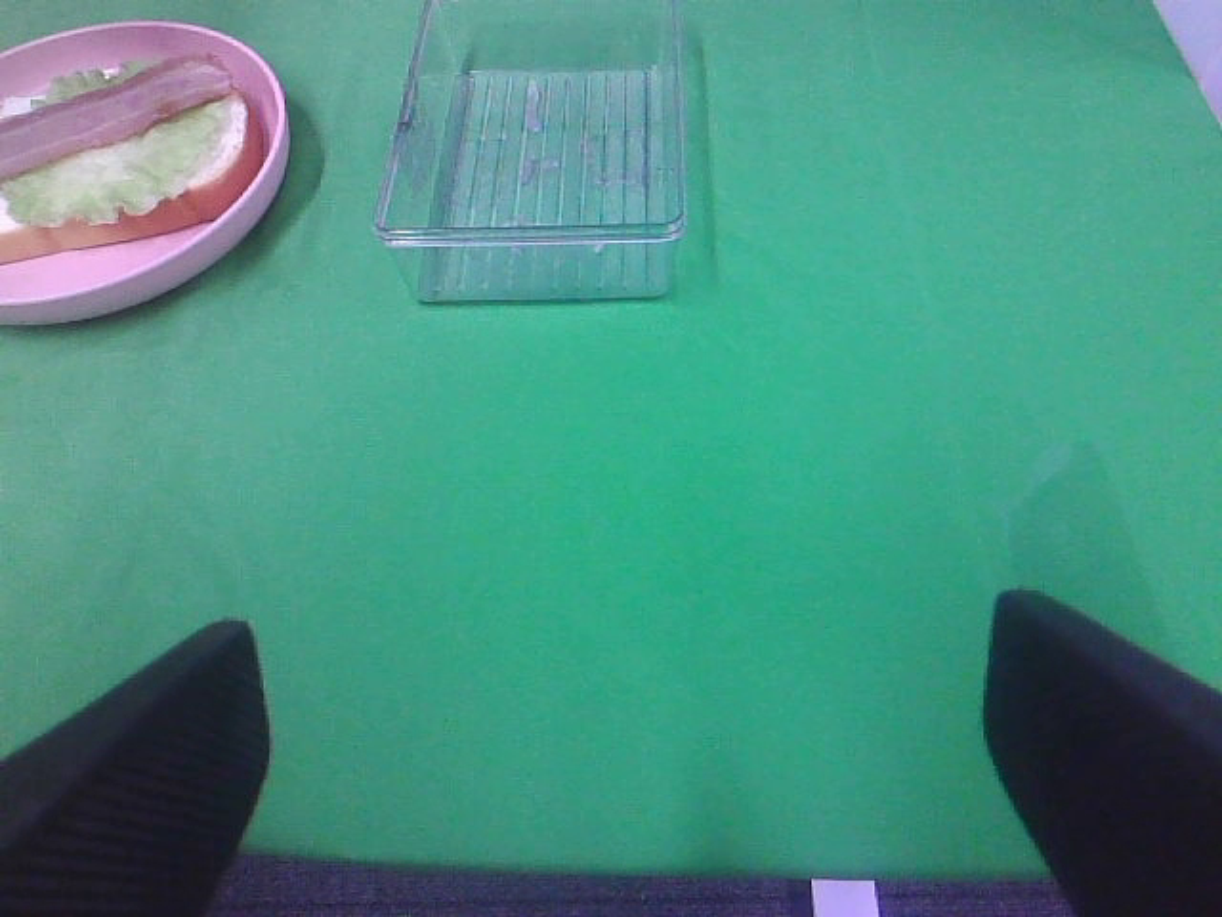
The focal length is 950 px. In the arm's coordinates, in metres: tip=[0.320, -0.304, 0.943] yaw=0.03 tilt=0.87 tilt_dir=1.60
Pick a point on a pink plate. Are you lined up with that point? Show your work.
Pink plate: at (107, 277)
Spot straight below the gripper: (593, 844)
Offset right in the image ≈ -0.228 m
Offset up in the image ≈ 0.247 m
Image right, in the arm's axes = (cos(yaw), sin(yaw)) = (cos(0.03), sin(0.03)) = (1.000, 0.030)
Image up, in the arm's axes = (-sin(yaw), cos(yaw)) = (-0.030, 1.000)
Move = offset right × image right + offset up × image up = -0.228 × (1.000, 0.030) + 0.247 × (-0.030, 1.000) = (-0.235, 0.240) m
Goal = tip + move = (0.320, -0.304) + (-0.235, 0.240) = (0.085, -0.064) m
Length of the move = √((-0.235)² + 0.240²) = 0.336 m
Lined up (within 0.02 m)? 0.336 ≥ 0.02, so no
